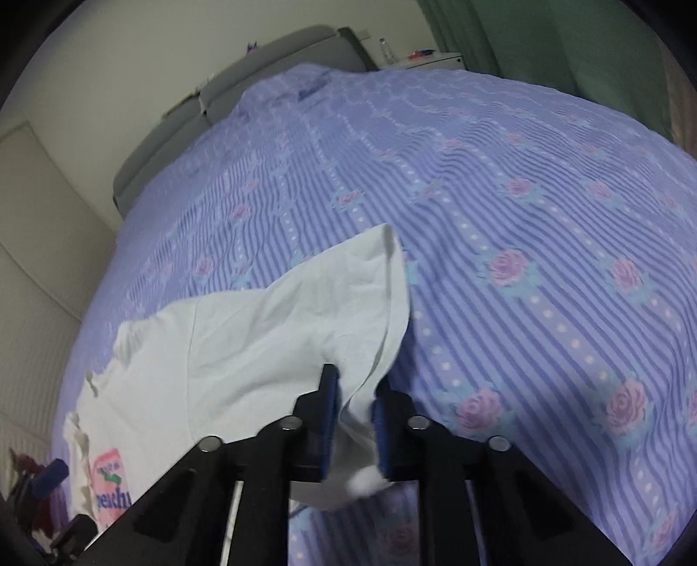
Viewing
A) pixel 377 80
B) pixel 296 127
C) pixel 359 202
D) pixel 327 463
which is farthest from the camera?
pixel 377 80

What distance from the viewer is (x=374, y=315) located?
0.397ft

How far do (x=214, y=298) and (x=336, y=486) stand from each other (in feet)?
0.52

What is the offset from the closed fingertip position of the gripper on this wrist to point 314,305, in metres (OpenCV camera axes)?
(-0.021, -0.033, 0.009)

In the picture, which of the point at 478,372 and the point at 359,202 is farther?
the point at 359,202

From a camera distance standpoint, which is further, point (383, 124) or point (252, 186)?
point (252, 186)

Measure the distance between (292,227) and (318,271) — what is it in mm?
74

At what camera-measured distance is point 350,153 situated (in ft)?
0.78

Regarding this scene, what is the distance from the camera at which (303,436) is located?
74 millimetres

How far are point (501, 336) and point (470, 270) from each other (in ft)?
0.12

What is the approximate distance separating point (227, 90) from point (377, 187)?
5.103ft

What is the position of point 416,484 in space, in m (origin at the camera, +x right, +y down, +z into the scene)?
(0.023, 0.067, 0.078)

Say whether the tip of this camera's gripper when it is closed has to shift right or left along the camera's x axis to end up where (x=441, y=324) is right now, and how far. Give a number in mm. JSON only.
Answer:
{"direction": "right", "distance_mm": 36}

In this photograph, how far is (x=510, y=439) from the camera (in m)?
0.07

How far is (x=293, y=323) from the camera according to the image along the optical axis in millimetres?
140

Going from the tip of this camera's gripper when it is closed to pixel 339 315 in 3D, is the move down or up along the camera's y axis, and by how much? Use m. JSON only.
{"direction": "up", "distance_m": 0.029}

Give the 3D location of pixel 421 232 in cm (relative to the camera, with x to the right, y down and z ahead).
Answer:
(3.8, -3.7, 14.1)

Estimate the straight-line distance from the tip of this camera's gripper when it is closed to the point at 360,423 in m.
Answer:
0.04

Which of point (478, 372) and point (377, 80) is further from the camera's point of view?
point (377, 80)

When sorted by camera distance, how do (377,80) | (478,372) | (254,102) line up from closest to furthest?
(478,372), (377,80), (254,102)

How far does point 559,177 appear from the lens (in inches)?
4.75

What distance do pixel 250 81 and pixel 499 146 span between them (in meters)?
1.51

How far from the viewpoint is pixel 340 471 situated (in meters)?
0.09

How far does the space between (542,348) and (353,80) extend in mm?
852

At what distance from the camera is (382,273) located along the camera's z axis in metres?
0.13

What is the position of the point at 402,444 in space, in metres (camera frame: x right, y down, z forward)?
(0.015, 0.043, 0.070)

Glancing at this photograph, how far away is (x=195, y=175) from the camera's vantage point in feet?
2.24
